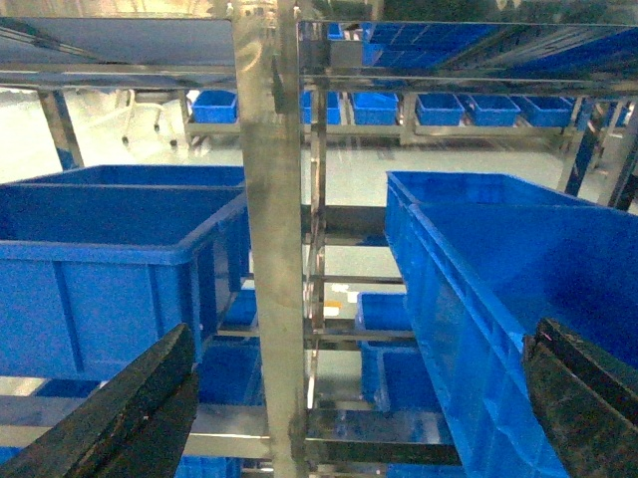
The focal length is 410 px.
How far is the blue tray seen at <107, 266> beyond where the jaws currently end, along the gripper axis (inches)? 10.8
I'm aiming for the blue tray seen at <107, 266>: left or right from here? left
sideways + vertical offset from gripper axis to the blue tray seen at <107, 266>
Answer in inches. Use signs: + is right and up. [-9.3, -6.2]
